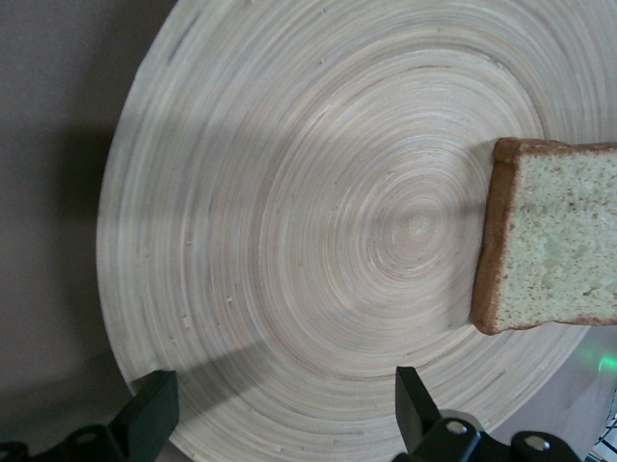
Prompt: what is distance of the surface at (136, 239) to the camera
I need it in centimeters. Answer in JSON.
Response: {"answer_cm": 13}

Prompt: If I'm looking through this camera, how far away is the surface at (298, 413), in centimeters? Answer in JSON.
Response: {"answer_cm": 19}

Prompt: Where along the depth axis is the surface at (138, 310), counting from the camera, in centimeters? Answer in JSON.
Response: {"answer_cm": 13}

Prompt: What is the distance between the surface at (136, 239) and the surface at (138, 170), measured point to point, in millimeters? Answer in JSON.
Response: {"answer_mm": 23}

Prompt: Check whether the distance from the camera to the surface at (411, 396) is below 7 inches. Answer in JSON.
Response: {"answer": true}

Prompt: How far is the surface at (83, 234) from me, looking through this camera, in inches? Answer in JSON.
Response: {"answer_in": 5}

